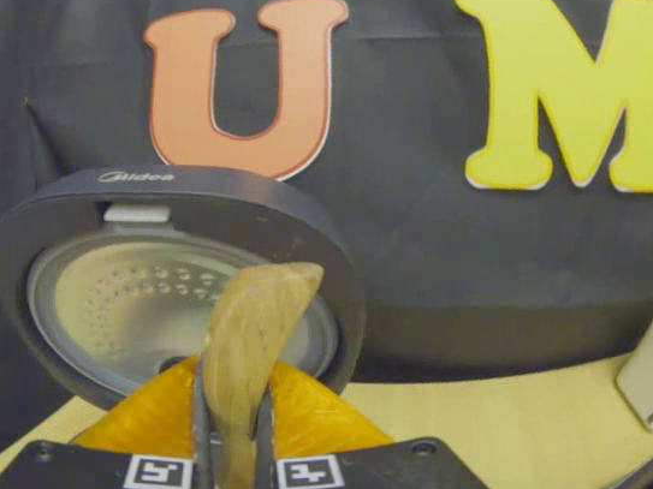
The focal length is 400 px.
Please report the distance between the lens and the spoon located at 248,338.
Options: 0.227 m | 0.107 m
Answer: 0.107 m
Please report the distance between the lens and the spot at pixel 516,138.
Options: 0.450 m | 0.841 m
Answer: 0.450 m
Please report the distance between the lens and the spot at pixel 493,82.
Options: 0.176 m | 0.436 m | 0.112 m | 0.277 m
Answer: 0.436 m
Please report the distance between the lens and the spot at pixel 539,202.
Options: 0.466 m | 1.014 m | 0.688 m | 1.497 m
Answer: 0.466 m
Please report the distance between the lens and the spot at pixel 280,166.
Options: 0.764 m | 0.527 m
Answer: 0.527 m
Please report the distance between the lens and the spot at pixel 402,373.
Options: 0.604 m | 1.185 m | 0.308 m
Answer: 0.604 m
